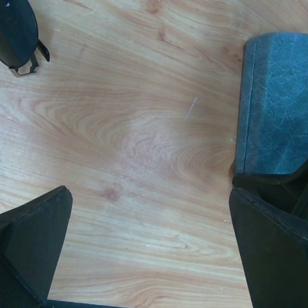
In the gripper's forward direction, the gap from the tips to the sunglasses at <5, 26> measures 3.3 in.
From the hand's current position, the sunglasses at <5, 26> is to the left.
